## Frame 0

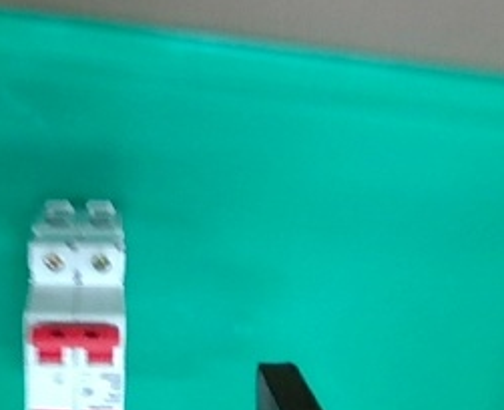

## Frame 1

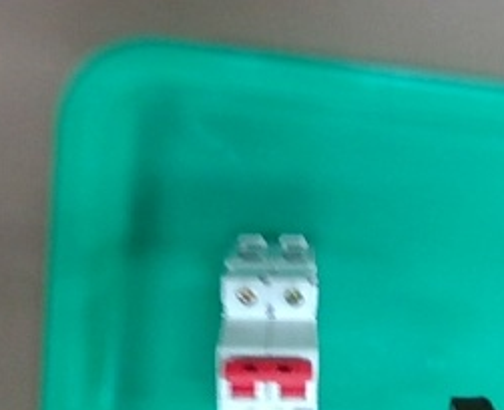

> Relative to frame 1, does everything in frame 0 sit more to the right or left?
left
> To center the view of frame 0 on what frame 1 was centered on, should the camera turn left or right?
left
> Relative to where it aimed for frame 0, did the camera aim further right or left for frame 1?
left
